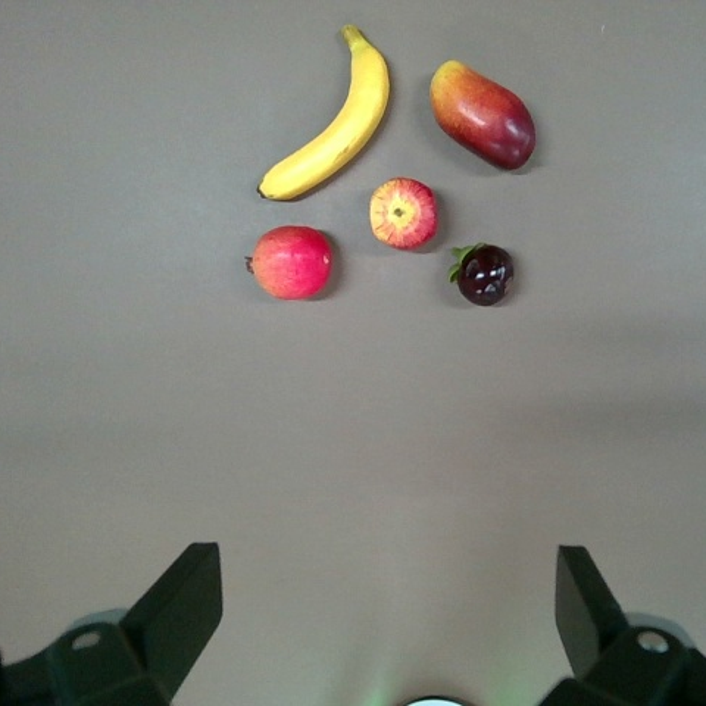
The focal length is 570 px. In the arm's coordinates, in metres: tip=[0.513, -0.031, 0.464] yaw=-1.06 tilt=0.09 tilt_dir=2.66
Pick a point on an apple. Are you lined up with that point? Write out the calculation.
Apple: at (405, 219)
Spot straight below the gripper: (448, 356)
Offset right in the image ≈ -0.037 m
Offset up in the image ≈ 0.141 m
Image right, in the arm's axes = (cos(yaw), sin(yaw)) = (cos(-1.06), sin(-1.06)) = (0.489, -0.872)
Image up, in the arm's axes = (-sin(yaw), cos(yaw)) = (0.872, 0.489)
Move = offset right * image right + offset up * image up = -0.037 * (0.489, -0.872) + 0.141 * (0.872, 0.489) = (0.105, 0.101) m
New position = tip + move = (0.513, -0.031) + (0.105, 0.101) = (0.618, 0.070) m
Distance to move = sqrt(0.105^2 + 0.101^2) = 0.146 m
Lined up (within 0.02 m)? 0.146 >= 0.02, so no
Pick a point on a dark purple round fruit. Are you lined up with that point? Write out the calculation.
Dark purple round fruit: at (483, 271)
Spot straight below the gripper: (448, 356)
Offset right in the image ≈ 0.037 m
Offset up in the image ≈ 0.091 m
Image right, in the arm's axes = (cos(yaw), sin(yaw)) = (cos(-1.06), sin(-1.06)) = (0.489, -0.872)
Image up, in the arm's axes = (-sin(yaw), cos(yaw)) = (0.872, 0.489)
Move = offset right * image right + offset up * image up = 0.037 * (0.489, -0.872) + 0.091 * (0.872, 0.489) = (0.097, 0.012) m
New position = tip + move = (0.513, -0.031) + (0.097, 0.012) = (0.610, -0.019) m
Distance to move = sqrt(0.097^2 + 0.012^2) = 0.098 m
Lined up (within 0.02 m)? 0.098 >= 0.02, so no
